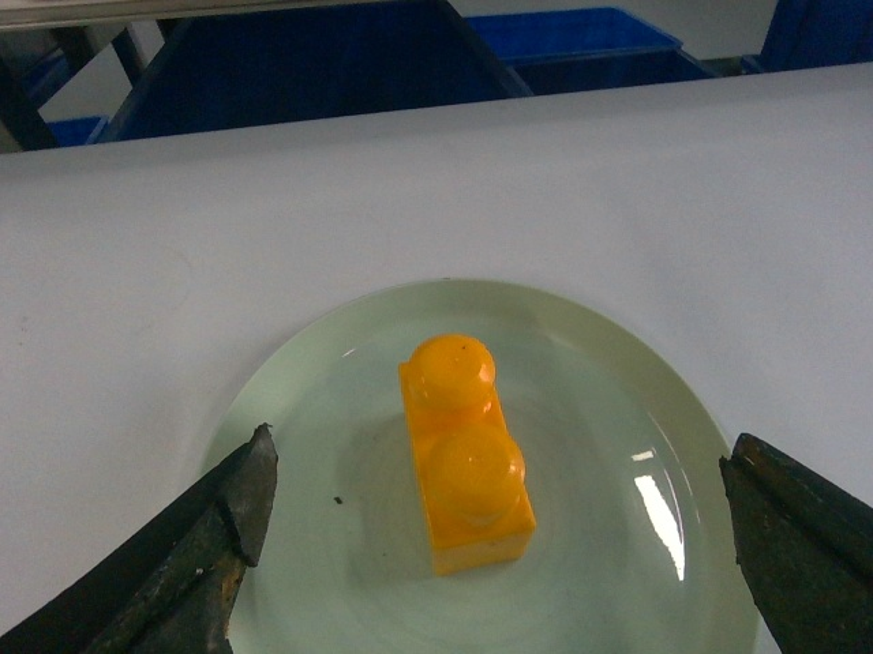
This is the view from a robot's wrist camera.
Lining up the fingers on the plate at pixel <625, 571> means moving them 5.0 centimetres right and 8.9 centimetres down.
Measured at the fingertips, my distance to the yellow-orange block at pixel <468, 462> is 4.9 centimetres.
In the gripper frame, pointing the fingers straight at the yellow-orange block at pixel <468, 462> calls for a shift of 0.3 centimetres left and 3.3 centimetres down.
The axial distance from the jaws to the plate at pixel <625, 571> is 4.2 centimetres.
